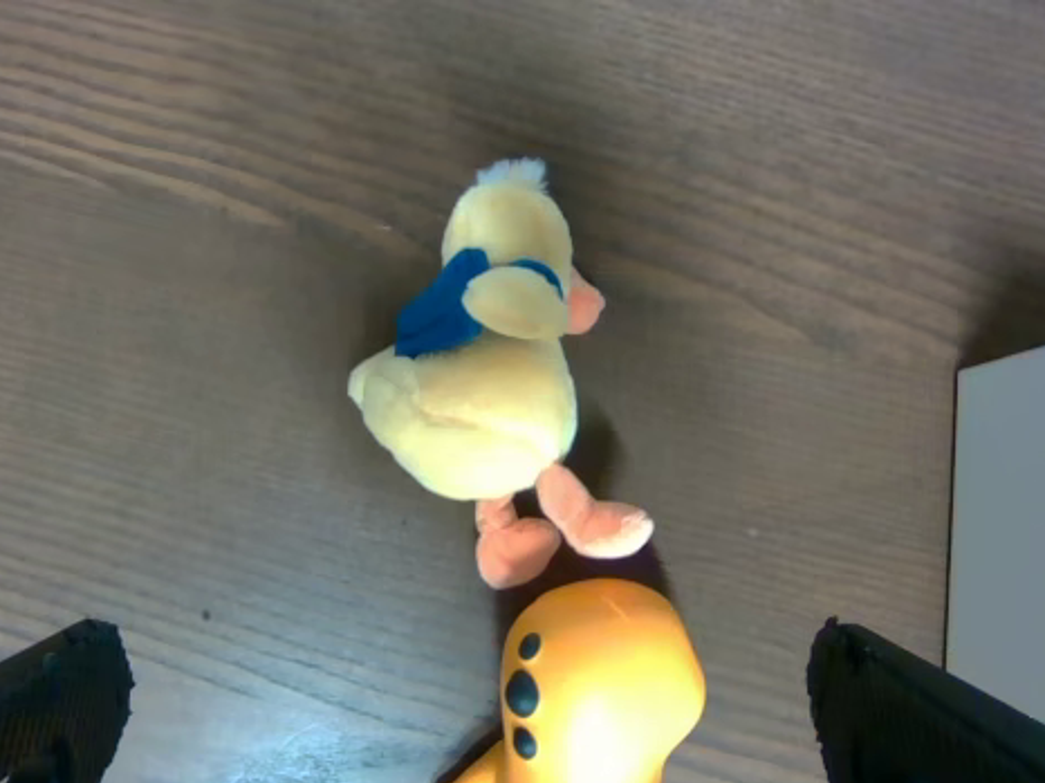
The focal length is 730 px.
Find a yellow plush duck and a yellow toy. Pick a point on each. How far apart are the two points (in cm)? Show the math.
Yellow plush duck: pixel (463, 393), depth ≈ 22.8 cm
Yellow toy: pixel (602, 694), depth ≈ 21.7 cm
Difference across the image ≈ 9.9 cm
Depth difference = 22.8 − 21.7 = 1.1 cm
Total distance = √(difference across the image² + depth difference²) = √(9.9² + 1.1²) = 10.0 cm
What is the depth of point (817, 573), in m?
0.290
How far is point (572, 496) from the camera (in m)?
0.244
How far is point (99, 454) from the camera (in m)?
0.280
